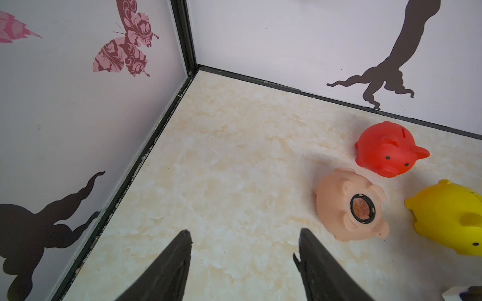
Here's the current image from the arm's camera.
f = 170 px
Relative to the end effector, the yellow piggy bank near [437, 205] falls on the right.
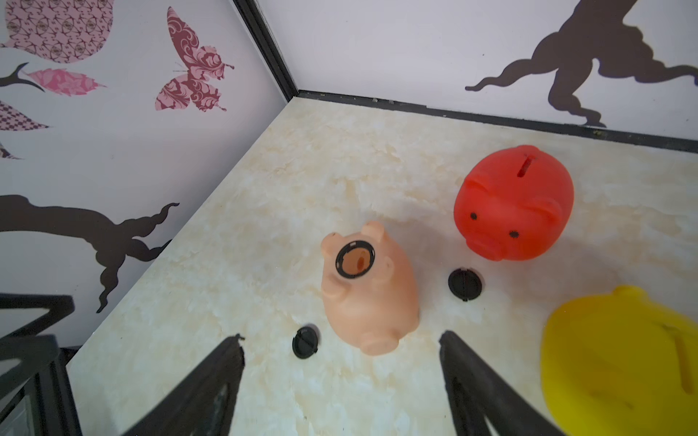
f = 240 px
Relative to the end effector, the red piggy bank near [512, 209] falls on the right.
